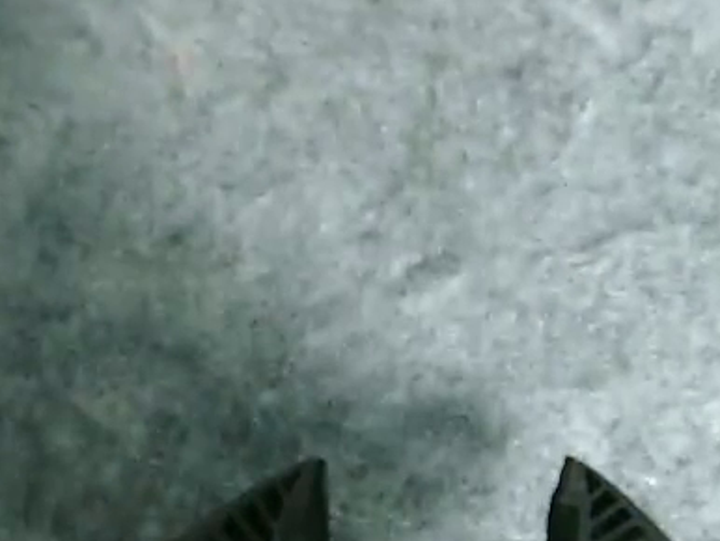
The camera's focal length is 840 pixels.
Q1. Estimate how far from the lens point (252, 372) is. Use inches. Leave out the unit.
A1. 5.6

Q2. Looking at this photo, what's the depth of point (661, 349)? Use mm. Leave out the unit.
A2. 145

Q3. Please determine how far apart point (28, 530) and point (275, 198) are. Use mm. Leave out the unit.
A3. 68

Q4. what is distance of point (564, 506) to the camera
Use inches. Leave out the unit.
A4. 4.4

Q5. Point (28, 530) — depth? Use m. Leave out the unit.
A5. 0.135

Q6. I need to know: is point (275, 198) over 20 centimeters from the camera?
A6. No.

